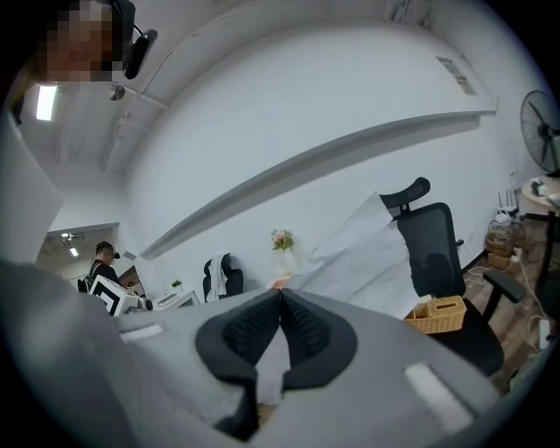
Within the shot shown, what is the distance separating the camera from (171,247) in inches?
56.52

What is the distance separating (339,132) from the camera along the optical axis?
69.7cm

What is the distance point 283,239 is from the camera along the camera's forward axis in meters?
0.879

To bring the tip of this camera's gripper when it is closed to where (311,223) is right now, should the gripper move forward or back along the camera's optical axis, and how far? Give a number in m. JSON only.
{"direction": "forward", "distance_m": 0.856}

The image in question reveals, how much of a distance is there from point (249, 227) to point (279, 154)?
616mm

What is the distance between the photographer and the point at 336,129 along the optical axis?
0.698 metres

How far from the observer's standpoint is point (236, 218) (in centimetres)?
111.9

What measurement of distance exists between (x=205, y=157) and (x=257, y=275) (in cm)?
111.9

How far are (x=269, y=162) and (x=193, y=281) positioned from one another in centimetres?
159.6

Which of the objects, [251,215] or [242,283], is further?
[251,215]

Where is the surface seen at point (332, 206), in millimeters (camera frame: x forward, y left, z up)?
(909, -376, 115)

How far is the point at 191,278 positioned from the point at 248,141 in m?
1.641

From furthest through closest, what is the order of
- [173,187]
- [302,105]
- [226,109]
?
[173,187] > [226,109] > [302,105]

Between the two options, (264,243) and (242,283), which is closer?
(242,283)

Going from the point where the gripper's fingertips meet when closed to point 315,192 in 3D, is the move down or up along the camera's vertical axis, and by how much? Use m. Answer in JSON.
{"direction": "up", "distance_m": 0.278}

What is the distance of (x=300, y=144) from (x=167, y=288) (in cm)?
262.9

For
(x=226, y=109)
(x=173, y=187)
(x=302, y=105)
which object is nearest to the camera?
(x=302, y=105)

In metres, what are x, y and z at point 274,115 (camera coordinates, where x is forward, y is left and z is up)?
(0.791, 0.045, 0.772)

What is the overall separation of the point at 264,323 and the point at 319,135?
0.940m

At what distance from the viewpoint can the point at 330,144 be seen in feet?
2.532

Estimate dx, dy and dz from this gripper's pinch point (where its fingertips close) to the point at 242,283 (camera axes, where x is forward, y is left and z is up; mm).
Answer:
(822, 279, -409)

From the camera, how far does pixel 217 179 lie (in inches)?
37.23

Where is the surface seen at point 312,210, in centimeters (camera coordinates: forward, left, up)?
(94.9, -23.6, 9.2)

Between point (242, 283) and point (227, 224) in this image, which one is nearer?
point (242, 283)

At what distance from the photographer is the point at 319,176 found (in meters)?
0.910

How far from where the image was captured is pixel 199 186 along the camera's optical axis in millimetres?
1002

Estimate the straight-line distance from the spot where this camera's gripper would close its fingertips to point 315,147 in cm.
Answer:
86.3
